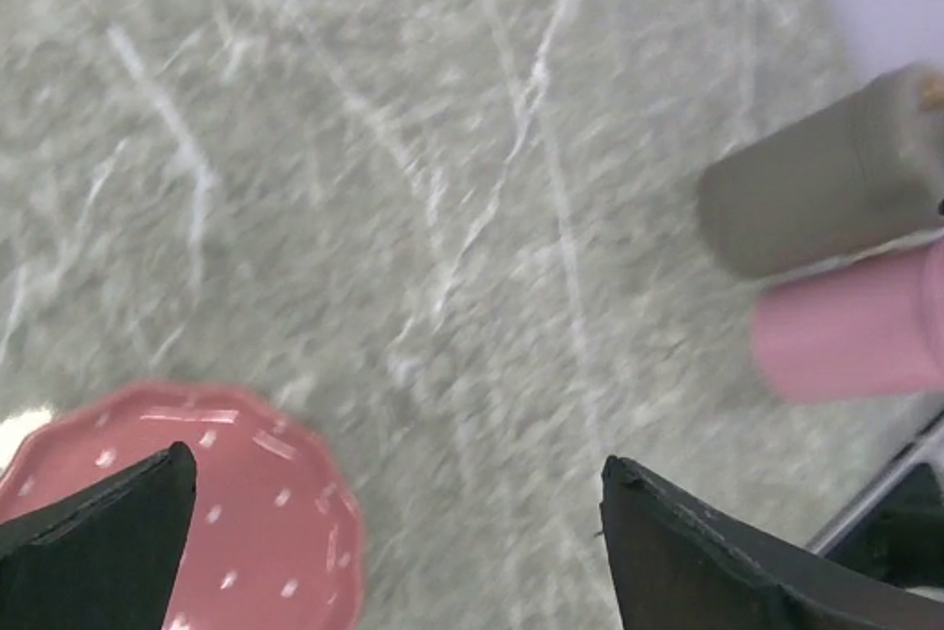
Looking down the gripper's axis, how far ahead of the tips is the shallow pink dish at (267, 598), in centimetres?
about 7.4 centimetres
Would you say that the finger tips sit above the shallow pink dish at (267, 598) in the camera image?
yes
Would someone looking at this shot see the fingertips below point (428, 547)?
no
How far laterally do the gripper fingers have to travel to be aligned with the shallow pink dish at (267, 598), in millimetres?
81 millimetres to the left
